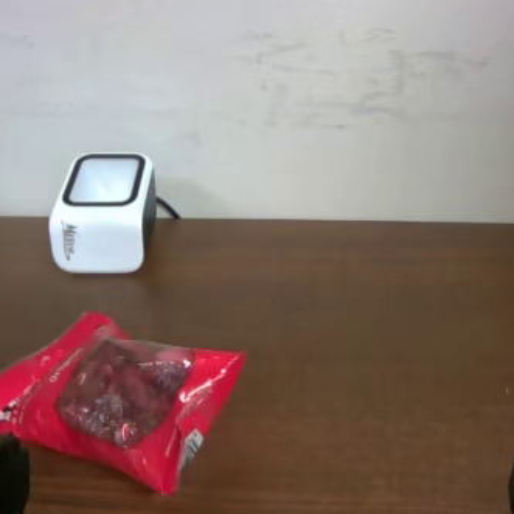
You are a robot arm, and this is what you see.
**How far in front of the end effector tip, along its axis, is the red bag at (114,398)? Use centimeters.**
16.3 cm

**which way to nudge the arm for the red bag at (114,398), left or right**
Left

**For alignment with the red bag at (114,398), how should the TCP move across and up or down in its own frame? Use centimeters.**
Left 8.9 cm / down 11.3 cm

